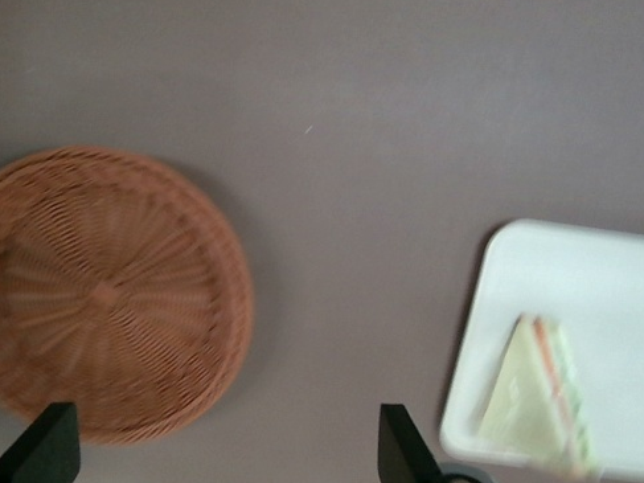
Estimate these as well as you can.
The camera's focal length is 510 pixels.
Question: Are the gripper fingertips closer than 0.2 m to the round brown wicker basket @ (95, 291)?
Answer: Nope.

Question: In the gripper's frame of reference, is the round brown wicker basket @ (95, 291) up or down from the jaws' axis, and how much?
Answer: Down by 0.052 m.

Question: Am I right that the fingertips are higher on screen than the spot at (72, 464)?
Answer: Yep.

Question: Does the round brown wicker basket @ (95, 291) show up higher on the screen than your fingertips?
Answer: Yep.

